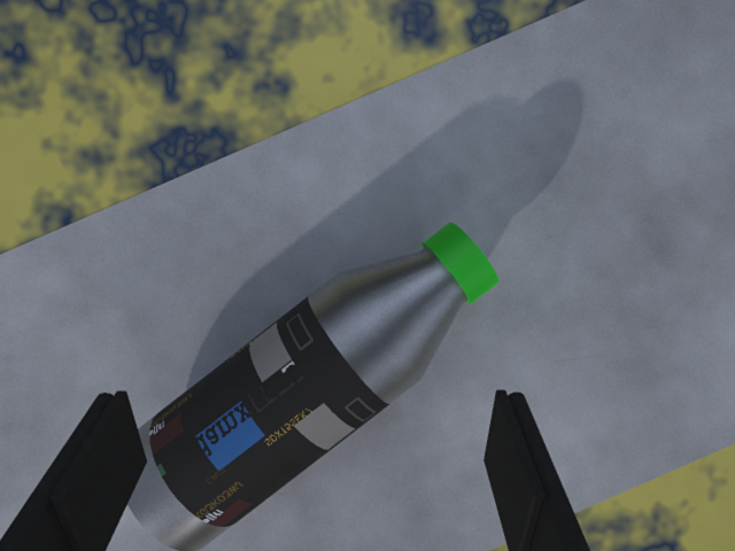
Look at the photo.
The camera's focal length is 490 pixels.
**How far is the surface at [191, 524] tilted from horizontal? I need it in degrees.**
25°

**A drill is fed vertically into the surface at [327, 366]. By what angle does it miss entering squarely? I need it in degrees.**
8°

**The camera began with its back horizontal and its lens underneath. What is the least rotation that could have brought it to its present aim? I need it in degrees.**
4°

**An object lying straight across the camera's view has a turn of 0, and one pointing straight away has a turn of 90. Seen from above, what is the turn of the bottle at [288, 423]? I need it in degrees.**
38°

